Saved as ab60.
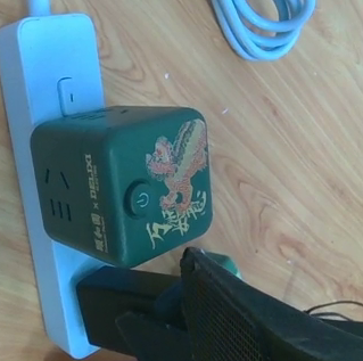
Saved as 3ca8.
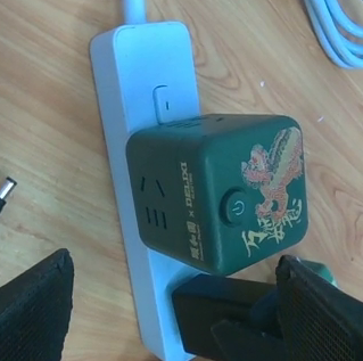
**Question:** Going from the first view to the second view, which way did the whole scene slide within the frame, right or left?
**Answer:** right

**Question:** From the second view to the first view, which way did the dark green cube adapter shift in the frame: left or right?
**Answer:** left

